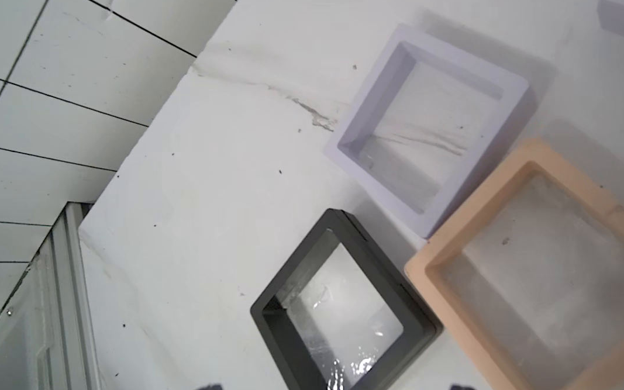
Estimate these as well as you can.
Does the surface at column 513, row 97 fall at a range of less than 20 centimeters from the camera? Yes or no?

Yes

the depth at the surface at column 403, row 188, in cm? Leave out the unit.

18.5

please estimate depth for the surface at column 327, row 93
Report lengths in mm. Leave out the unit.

227

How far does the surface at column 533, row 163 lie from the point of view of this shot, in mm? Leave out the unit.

137

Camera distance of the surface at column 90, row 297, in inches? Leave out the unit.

13.9

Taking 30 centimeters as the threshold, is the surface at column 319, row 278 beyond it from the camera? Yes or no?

No

